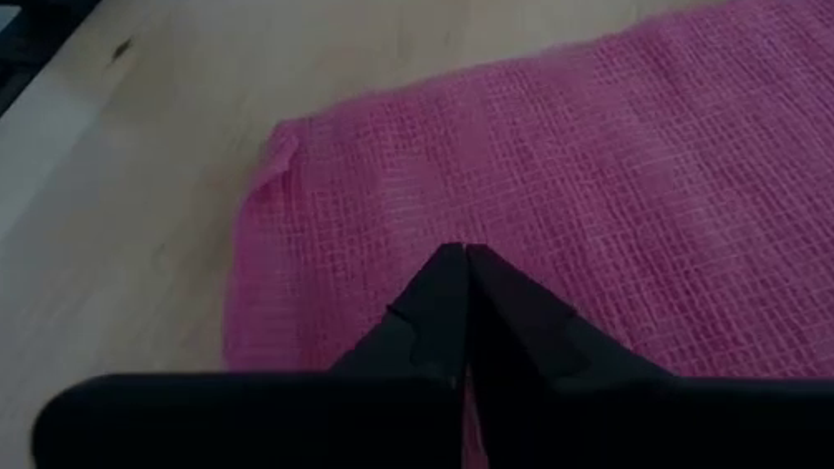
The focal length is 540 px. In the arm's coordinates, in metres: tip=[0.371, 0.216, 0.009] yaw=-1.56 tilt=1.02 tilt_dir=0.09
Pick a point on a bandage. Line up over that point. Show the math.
Bandage: pixel (448, 211)
Spot straight below the gripper: (466, 284)
Error right in the image ≈ -0.004 m
Error up in the image ≈ 0.019 m
Image right, in the arm's axes = (cos(yaw), sin(yaw)) = (cos(-1.56), sin(-1.56)) = (0.011, -1.000)
Image up, in the arm's axes = (-sin(yaw), cos(yaw)) = (1.000, 0.011)
Move = error right × image right + error up × image up = -0.004 × (0.011, -1.000) + 0.019 × (1.000, 0.011) = (0.019, 0.004) m
Goal = tip + move = (0.371, 0.216) + (0.019, 0.004) = (0.390, 0.220) m
Length of the move = √(0.019² + 0.004²) = 0.019 m
Lined up already (within 0.02 m)? 0.019 < 0.02, so yes
